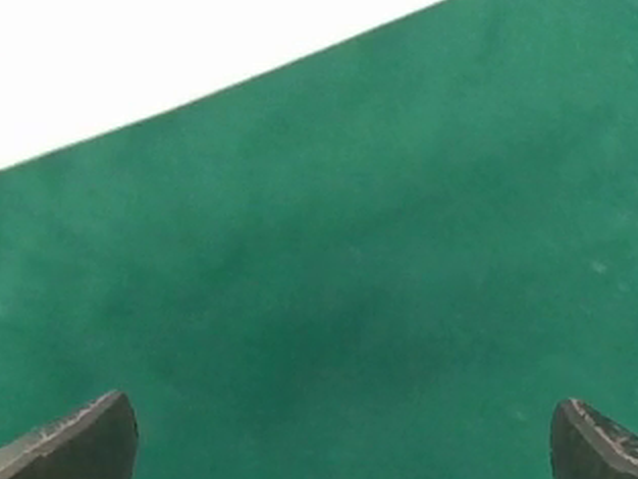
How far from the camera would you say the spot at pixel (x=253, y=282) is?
Around 23.2 centimeters
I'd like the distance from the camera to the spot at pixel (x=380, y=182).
Around 23.0 centimeters
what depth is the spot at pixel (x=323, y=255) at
Around 23.1 centimeters
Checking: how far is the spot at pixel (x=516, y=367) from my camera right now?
Around 22.9 centimeters
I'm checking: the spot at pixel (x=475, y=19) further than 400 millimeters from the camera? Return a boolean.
False
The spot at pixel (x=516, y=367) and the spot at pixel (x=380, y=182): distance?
Around 6.7 centimeters
